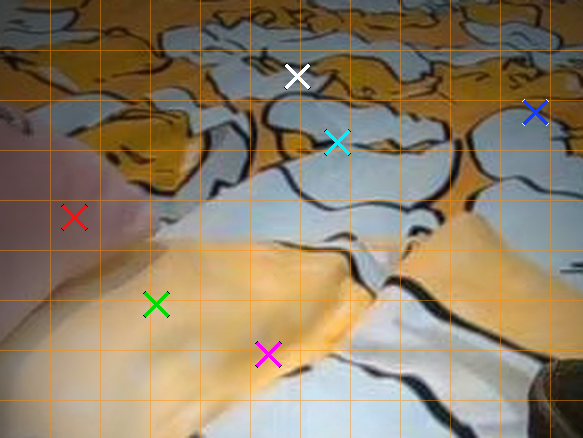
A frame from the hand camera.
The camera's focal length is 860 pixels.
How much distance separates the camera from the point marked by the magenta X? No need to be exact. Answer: around 33 cm
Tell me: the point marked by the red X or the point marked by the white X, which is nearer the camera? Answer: the point marked by the red X
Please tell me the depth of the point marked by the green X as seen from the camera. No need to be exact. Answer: around 34 cm
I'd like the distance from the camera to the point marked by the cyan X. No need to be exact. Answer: around 62 cm
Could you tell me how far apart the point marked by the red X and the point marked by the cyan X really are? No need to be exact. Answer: around 32 cm
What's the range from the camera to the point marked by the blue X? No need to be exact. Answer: around 70 cm
